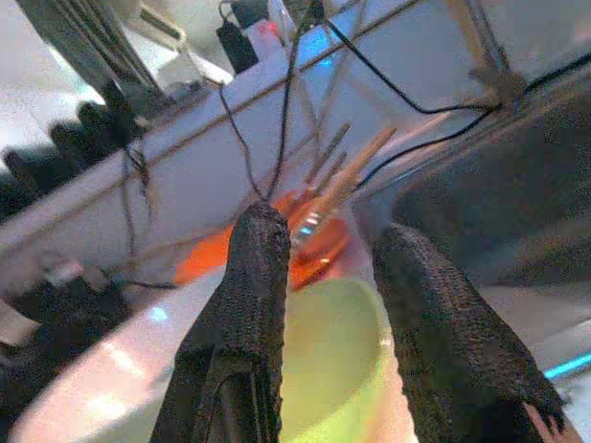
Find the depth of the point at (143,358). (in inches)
About 10.0 inches from the camera.
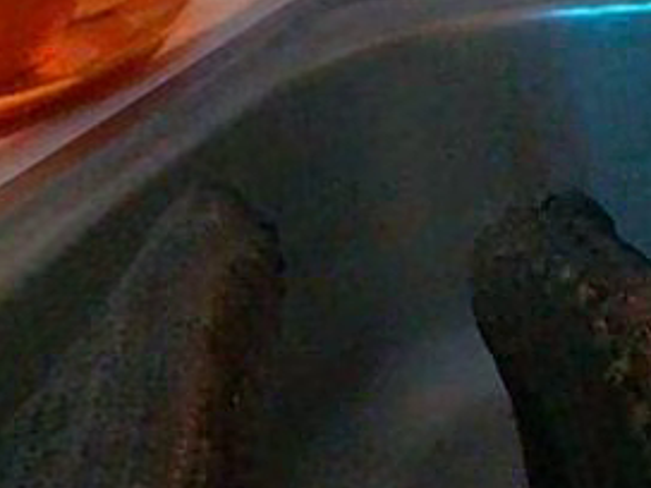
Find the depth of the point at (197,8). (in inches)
About 16.4 inches from the camera.
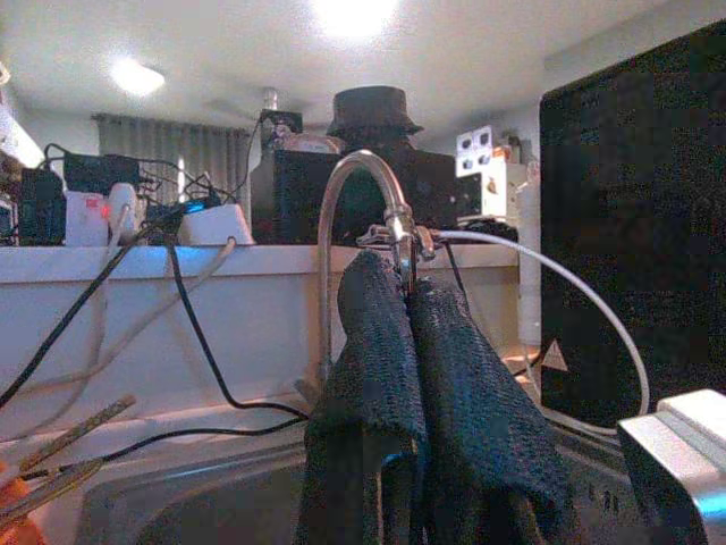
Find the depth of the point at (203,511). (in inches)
About 16.9 inches from the camera.
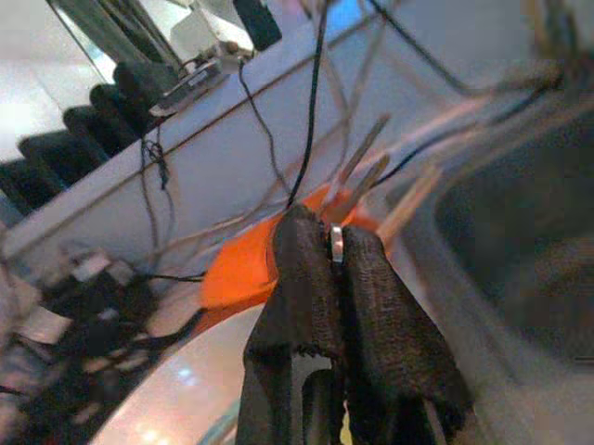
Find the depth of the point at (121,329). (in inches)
About 20.2 inches from the camera.
